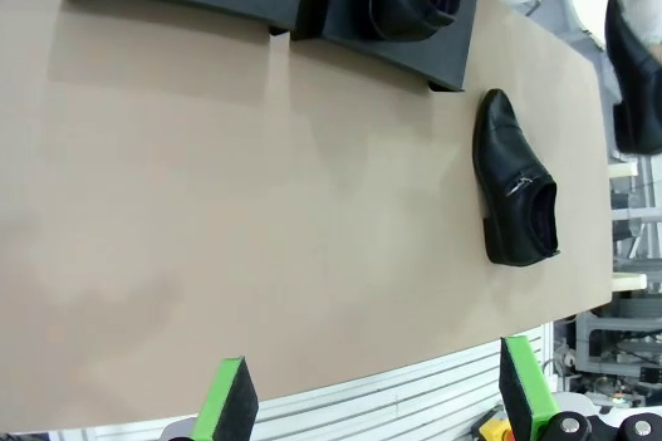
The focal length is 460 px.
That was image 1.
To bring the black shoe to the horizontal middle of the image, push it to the left.
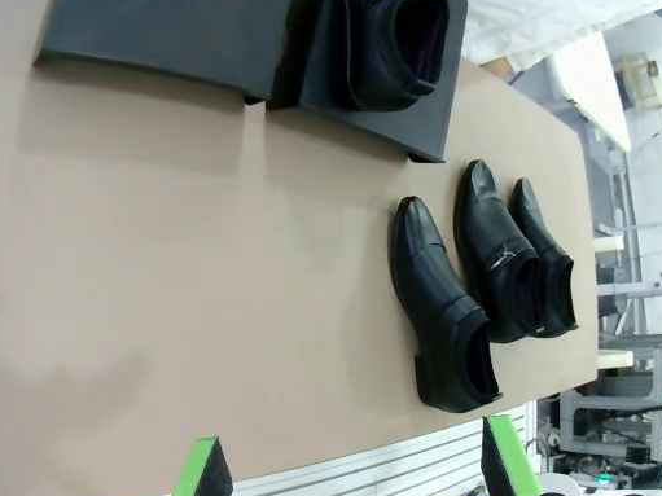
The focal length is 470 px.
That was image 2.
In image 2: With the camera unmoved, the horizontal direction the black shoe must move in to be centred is left.
